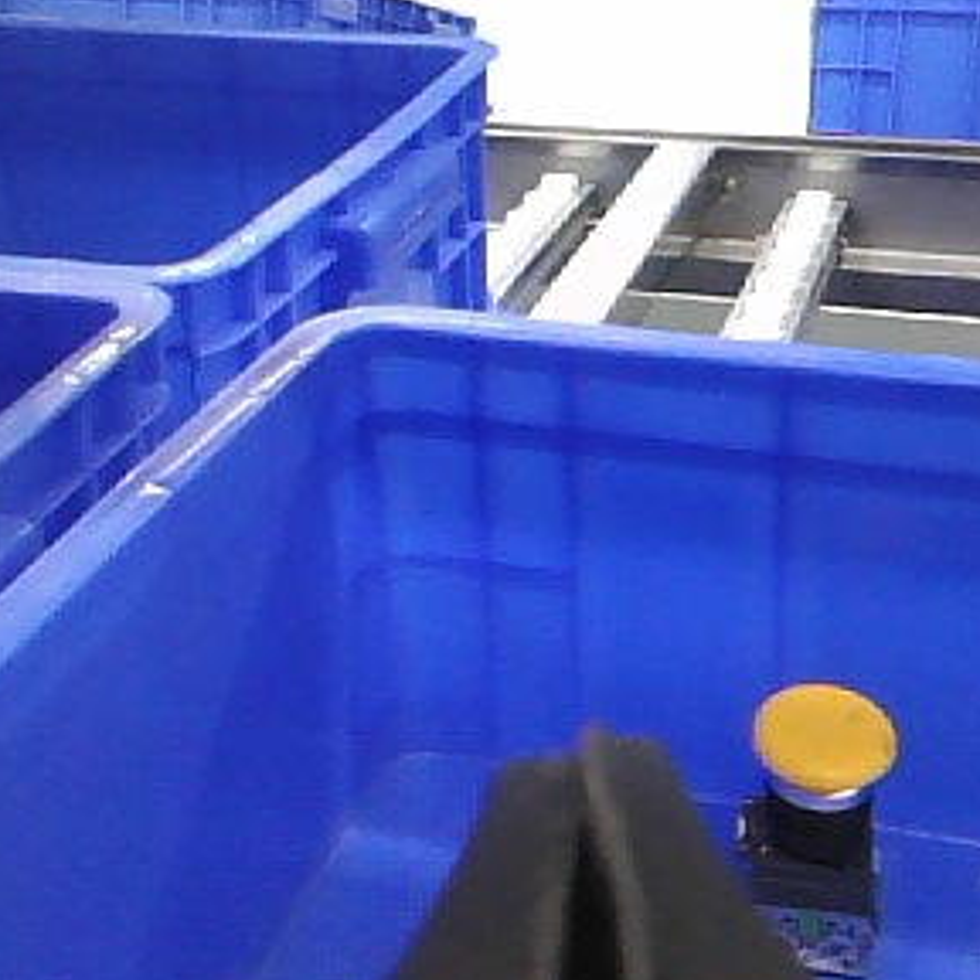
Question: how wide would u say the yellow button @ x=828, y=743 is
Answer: roughly 3.6 centimetres

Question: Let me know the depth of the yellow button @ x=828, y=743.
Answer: roughly 43.2 centimetres

